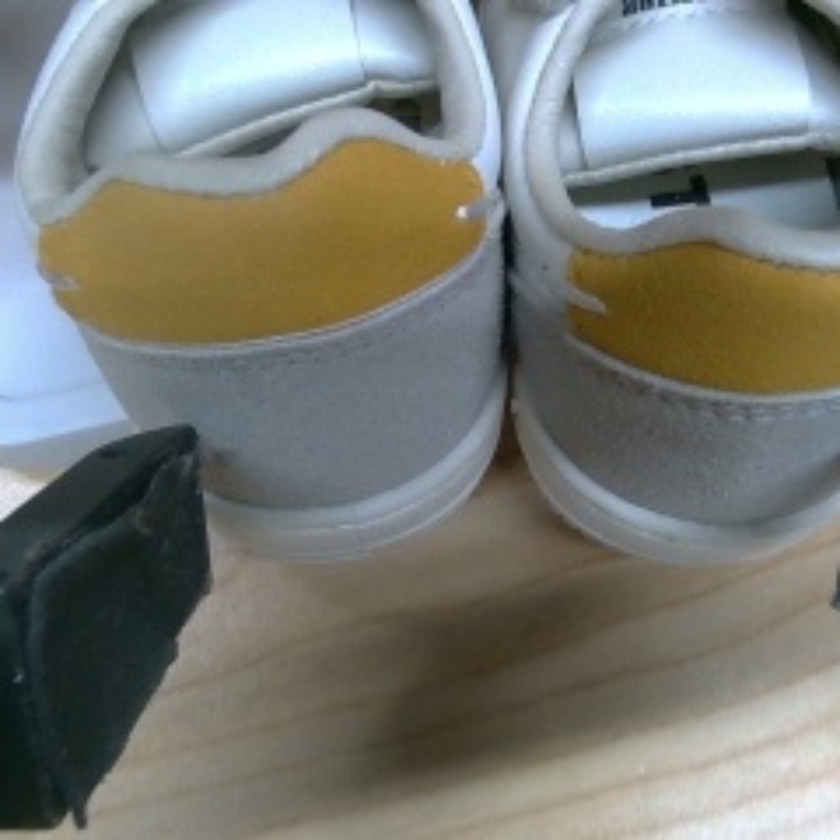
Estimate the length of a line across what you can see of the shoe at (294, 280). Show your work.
Actual size ≈ 4.8 cm
Edges: (50, 280), (502, 280)
Size in the image = 502 - 50 = 452 px
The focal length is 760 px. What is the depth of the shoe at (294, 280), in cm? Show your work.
Distance = focal length * actual size / size in the image = 760 * 4.8 / 452 = 8.1 cm
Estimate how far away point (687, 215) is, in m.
0.07
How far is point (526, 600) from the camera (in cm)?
13.9
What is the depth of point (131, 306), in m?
0.07
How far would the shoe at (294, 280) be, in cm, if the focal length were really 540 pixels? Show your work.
Distance = focal length * actual size / size in the image = 540 * 4.8 / 452 = 5.7 cm
